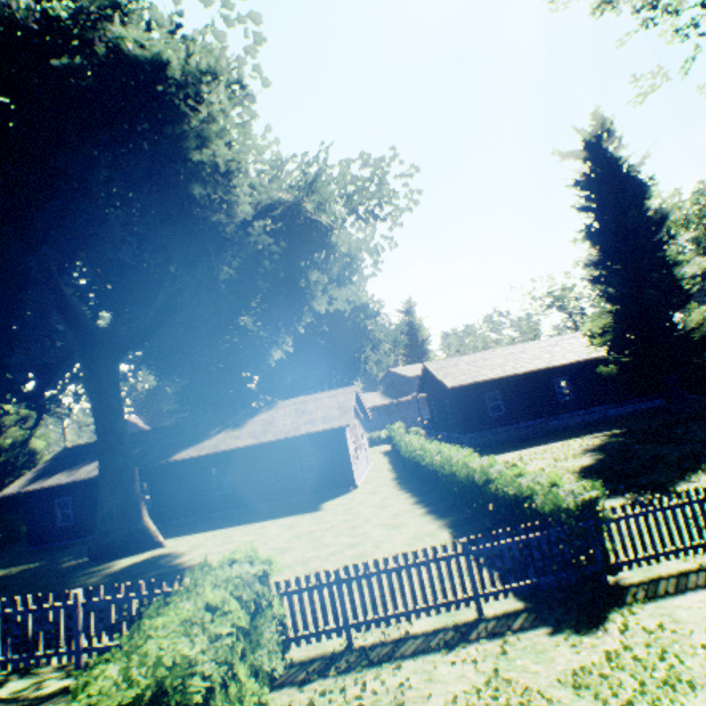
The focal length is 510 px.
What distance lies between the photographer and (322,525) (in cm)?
2103

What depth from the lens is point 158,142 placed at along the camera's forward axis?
54.8 ft

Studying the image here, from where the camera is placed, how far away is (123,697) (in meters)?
5.00

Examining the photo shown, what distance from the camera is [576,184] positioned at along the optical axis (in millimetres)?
35495

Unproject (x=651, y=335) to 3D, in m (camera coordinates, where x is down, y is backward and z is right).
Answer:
(-1.20, -33.14, 18.92)

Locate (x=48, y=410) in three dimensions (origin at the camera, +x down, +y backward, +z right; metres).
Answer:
(3.19, -28.42, -17.24)

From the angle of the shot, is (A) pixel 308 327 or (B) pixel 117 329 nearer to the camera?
(B) pixel 117 329

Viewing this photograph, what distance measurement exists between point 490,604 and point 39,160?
18.4 meters

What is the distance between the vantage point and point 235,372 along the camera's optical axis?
25446 mm

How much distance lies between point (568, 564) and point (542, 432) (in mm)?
27281

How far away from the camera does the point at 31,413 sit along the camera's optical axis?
44704mm

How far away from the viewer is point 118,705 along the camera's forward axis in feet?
16.2

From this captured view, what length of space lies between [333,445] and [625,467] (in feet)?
47.7

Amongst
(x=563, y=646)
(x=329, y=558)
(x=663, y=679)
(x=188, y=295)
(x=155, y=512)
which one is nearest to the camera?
(x=663, y=679)

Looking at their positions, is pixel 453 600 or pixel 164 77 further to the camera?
pixel 164 77

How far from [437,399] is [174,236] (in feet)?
91.0

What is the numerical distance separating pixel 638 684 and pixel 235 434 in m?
25.7

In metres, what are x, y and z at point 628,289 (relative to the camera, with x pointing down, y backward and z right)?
(-4.12, -32.72, 17.38)

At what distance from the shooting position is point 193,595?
26.4 feet

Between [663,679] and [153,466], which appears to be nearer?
[663,679]

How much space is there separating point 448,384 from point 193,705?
30563 mm

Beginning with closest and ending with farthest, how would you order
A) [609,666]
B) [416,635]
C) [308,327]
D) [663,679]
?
[663,679], [609,666], [416,635], [308,327]

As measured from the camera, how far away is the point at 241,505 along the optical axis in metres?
29.3
